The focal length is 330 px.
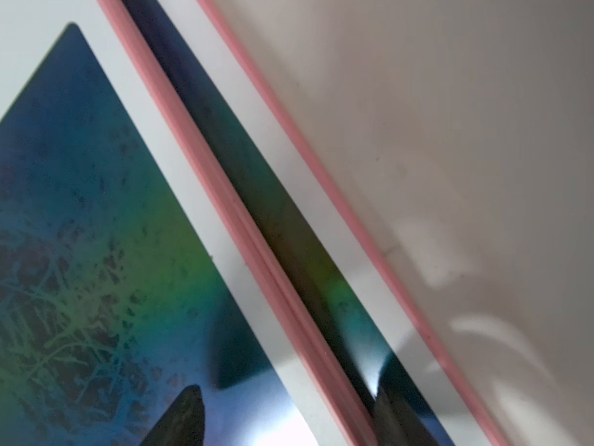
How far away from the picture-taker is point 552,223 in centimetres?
7.8

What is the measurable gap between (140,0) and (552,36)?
0.101 metres

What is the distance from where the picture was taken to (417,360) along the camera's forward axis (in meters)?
0.092

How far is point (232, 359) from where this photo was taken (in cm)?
10.1

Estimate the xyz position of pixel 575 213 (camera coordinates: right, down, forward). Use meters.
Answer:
(0.063, -0.002, 0.076)

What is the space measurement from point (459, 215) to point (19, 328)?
0.161 metres

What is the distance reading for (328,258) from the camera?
9.3 centimetres

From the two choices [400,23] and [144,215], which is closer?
[400,23]

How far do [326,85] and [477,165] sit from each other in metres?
0.042

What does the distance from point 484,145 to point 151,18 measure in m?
0.093

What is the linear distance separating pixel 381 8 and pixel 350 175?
38 mm

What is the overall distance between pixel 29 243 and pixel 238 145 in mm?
86

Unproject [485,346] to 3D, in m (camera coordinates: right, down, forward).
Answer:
(0.050, 0.031, 0.088)

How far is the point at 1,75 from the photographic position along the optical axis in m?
0.103

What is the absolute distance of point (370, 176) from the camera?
0.088m

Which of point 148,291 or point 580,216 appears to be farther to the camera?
point 148,291

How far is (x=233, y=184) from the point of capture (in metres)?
0.096

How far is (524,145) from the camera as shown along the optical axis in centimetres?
7.6

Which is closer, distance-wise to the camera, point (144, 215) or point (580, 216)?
point (580, 216)

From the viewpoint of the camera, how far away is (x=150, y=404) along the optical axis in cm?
11.5

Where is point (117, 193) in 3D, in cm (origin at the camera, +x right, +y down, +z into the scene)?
(-5.5, -0.8, 9.9)
